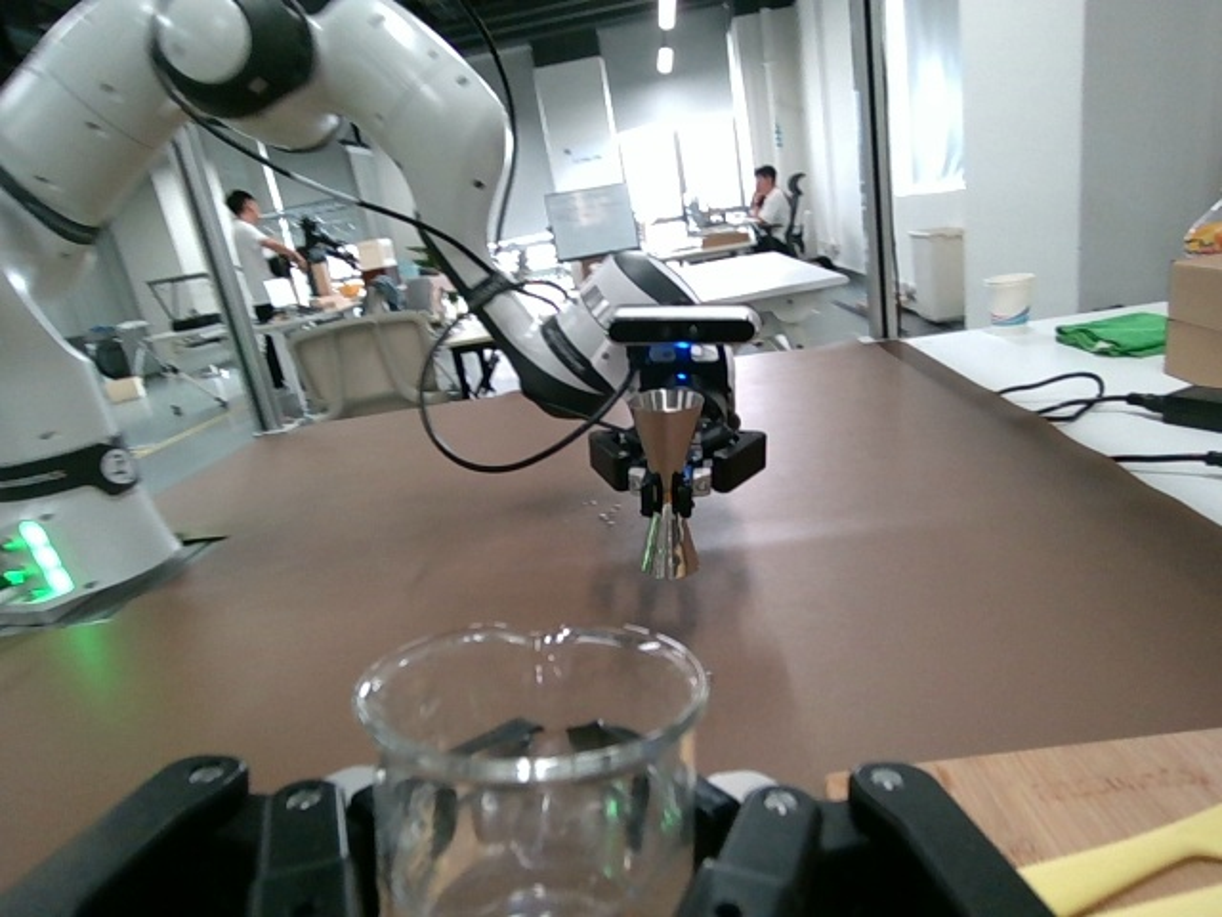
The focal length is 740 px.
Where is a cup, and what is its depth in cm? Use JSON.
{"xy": [1007, 287], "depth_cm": 119.5}
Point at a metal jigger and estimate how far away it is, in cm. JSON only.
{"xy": [663, 411], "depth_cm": 45.6}
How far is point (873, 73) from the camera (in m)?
1.193
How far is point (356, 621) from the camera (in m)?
0.605
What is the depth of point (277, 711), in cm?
49.9
